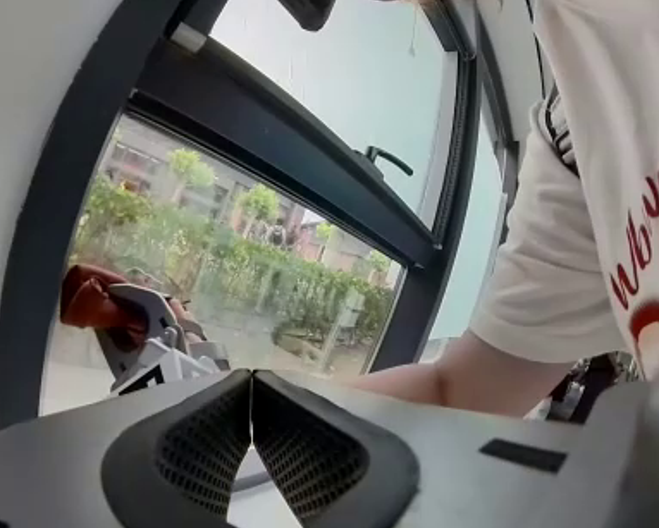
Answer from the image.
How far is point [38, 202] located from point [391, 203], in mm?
I get 571 millimetres.
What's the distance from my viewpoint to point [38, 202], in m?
Depth: 0.112 metres.
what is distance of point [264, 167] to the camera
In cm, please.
Its depth is about 36.9 centimetres.
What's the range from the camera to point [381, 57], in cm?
Estimated at 55.0 centimetres.
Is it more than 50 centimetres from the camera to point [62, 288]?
Nope.
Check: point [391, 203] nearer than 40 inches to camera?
Yep.
